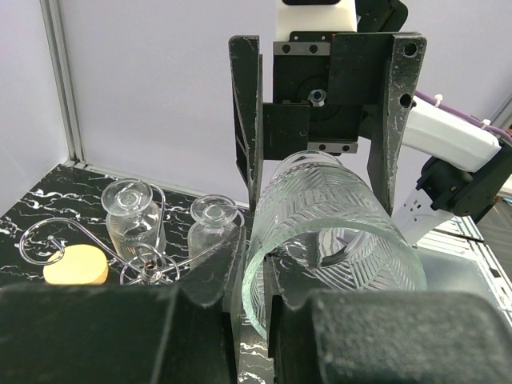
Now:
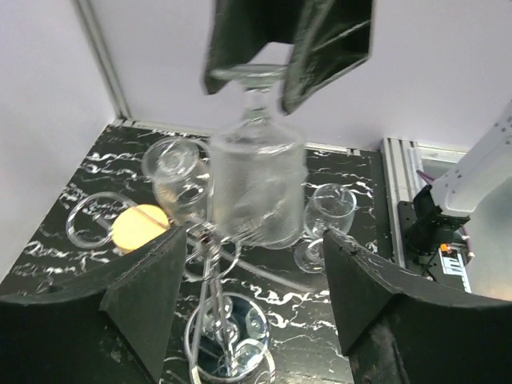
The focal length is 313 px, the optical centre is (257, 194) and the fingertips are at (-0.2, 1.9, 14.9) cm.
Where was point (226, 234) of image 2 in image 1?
[171, 262]
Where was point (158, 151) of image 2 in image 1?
[116, 188]
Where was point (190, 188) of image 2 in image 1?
[139, 225]
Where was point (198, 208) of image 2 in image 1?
[144, 243]
